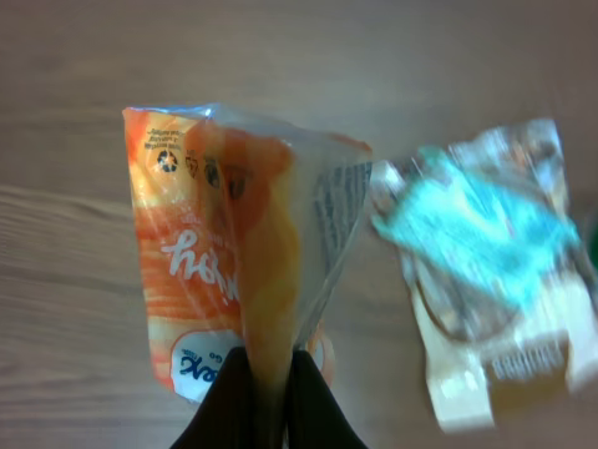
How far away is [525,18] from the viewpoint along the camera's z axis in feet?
1.123

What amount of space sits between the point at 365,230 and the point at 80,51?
295mm

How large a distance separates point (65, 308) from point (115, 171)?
0.444 ft

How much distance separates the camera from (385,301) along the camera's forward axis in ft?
1.185

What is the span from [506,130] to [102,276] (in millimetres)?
377

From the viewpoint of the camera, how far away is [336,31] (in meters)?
0.343

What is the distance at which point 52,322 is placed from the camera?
36.2 cm

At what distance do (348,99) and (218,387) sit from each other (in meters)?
0.311

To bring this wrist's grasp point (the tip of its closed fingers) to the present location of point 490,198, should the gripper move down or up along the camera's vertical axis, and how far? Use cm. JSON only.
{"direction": "up", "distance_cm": 5.3}

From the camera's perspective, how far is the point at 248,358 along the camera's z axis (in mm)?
83

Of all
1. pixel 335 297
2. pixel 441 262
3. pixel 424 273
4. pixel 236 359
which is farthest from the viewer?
pixel 335 297

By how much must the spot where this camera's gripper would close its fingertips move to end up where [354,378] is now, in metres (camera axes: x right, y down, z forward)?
(0.054, 0.104, 0.272)

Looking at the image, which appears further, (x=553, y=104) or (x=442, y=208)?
(x=553, y=104)

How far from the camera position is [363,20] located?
1.122 feet

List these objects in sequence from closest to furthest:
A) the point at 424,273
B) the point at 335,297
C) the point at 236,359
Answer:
the point at 236,359
the point at 424,273
the point at 335,297

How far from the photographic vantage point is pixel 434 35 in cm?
34.3

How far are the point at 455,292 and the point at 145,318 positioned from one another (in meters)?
0.269

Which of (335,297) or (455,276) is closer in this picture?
(455,276)

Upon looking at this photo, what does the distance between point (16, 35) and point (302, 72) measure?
0.254m

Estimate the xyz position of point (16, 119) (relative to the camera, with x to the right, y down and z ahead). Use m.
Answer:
(-0.252, -0.094, 0.347)

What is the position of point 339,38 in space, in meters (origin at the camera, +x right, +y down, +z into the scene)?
(0.034, -0.158, 0.343)

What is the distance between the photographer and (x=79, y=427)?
37.1 centimetres

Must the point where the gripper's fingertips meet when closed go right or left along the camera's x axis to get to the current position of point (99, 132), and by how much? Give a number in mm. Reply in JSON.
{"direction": "left", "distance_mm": 173}

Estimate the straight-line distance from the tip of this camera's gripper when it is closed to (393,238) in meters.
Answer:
0.245

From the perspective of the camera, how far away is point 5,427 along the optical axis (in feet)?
1.219

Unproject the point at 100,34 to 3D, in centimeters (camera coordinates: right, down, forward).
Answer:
(-17.3, -16.6, 34.2)

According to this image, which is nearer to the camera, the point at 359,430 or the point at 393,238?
the point at 393,238
